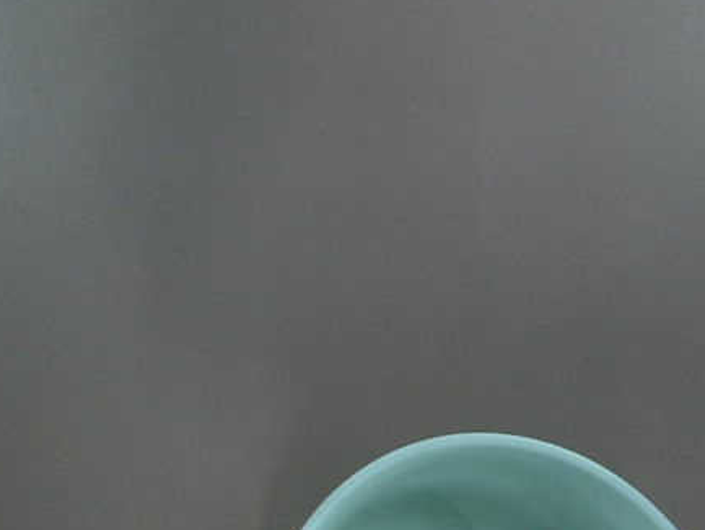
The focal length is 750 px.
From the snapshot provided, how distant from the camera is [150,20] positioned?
0.348 metres

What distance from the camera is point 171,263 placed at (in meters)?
0.318

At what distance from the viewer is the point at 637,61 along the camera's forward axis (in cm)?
28.1

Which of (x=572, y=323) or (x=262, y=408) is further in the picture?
(x=262, y=408)

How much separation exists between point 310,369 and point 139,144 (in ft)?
0.416

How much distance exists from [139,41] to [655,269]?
0.242 meters

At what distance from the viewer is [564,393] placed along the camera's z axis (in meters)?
0.262

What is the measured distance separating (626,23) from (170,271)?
0.206 metres

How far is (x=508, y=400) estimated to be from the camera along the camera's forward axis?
267 millimetres

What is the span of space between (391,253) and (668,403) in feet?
0.378

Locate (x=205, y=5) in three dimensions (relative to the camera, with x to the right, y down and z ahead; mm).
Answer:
(-64, -113, 342)

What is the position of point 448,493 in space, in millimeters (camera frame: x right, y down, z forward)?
(32, 75, 244)

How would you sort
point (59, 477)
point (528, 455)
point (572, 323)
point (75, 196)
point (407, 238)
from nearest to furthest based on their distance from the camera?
point (528, 455) < point (572, 323) < point (407, 238) < point (59, 477) < point (75, 196)

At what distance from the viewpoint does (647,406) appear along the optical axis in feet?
0.830

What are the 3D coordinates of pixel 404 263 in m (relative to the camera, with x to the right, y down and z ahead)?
(0.020, -0.001, 0.289)

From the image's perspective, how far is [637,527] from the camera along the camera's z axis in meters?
0.209

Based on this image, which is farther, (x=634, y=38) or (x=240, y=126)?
(x=240, y=126)

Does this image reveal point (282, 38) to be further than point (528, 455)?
Yes

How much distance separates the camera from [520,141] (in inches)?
11.30

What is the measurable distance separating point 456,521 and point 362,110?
0.536 feet

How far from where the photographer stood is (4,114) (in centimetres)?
36.0

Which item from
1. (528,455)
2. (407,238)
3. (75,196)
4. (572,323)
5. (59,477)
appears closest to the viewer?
(528,455)

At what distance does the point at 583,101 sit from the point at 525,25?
0.041 metres
